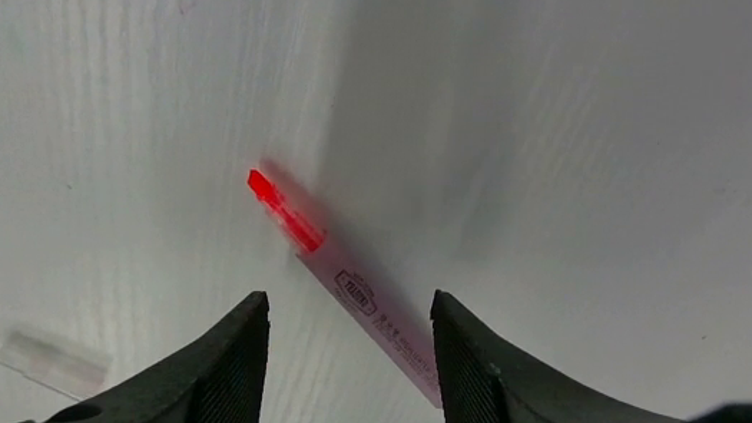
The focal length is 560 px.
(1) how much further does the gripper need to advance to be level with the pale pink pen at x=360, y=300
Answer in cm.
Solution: 0.9 cm
